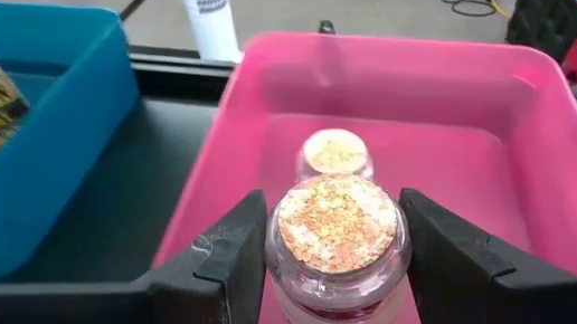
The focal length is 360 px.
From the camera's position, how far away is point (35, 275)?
21.7 cm

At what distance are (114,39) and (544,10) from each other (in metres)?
1.72

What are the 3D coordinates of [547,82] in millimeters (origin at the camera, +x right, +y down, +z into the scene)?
(151, -46, 202)

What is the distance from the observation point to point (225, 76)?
0.956ft

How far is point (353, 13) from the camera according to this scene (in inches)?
77.62

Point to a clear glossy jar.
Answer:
(338, 241)

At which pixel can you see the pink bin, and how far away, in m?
(576, 161), 0.173 m

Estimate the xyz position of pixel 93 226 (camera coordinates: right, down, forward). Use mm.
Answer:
(-121, 40, 235)

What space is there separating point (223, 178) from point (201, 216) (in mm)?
31

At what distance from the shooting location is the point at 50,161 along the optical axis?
22.9 cm

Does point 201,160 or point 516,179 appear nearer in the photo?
point 201,160

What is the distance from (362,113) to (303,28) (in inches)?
69.91

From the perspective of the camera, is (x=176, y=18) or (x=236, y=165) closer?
(x=236, y=165)

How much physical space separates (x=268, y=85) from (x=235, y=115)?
5.3 cm

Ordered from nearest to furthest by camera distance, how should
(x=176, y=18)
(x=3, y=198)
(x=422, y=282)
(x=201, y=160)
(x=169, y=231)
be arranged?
(x=422, y=282) → (x=169, y=231) → (x=201, y=160) → (x=3, y=198) → (x=176, y=18)

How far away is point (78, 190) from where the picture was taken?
0.25 m

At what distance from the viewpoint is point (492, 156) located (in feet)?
0.78

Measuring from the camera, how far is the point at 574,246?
6.49 inches

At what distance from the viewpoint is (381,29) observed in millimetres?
1860
